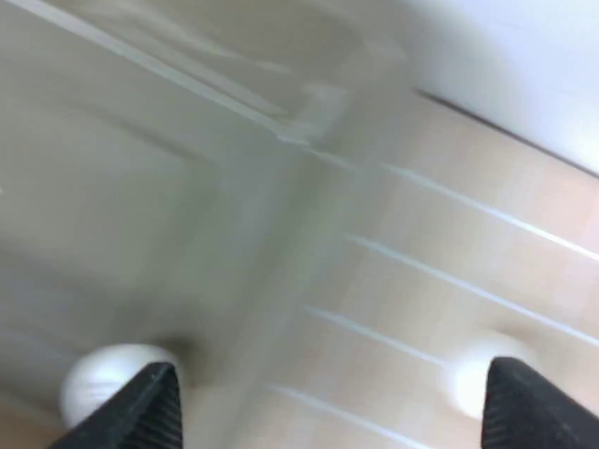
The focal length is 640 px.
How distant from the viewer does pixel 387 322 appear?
0.980ft

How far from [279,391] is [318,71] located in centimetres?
15.2

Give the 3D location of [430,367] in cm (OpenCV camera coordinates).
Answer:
(6.2, 6.8, 29.8)

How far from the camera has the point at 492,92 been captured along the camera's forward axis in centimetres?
30.4

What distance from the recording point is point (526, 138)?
1.061 feet

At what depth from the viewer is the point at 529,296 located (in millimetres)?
308

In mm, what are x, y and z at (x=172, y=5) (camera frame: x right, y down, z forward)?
(-57, -99, 292)

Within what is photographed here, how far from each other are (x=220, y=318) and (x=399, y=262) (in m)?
0.088

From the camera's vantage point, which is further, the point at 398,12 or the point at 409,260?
the point at 409,260

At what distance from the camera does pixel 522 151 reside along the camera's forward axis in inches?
12.45

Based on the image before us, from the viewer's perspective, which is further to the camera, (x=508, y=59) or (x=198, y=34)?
(x=198, y=34)

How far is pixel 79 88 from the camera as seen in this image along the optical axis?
0.290 meters

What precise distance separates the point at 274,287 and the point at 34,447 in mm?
123

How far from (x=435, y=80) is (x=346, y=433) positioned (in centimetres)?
17.5

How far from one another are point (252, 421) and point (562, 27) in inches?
8.17

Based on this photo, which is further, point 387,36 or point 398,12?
point 387,36

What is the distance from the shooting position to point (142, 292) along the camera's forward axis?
28.6cm

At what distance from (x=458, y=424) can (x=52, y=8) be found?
10.51 inches

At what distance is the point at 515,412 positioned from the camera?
0.329ft

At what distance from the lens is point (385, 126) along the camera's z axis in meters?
0.311

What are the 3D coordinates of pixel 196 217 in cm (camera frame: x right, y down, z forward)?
(-4.7, -0.3, 28.8)
